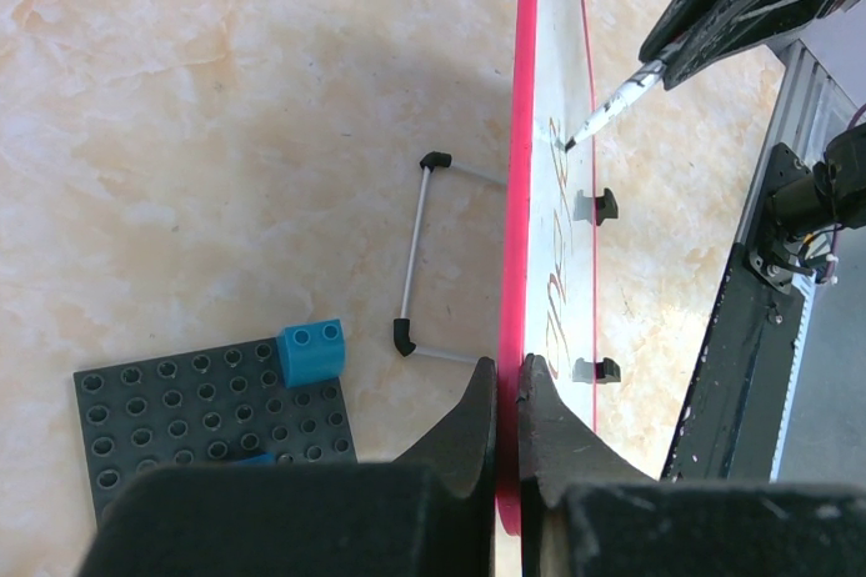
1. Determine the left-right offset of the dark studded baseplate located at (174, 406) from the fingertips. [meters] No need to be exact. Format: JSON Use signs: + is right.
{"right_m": -0.18}
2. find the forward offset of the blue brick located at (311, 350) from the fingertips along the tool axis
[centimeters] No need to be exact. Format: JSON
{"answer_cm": 9}
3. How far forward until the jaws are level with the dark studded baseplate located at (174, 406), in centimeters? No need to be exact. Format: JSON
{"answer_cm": 6}
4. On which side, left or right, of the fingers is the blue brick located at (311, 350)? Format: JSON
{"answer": "left"}
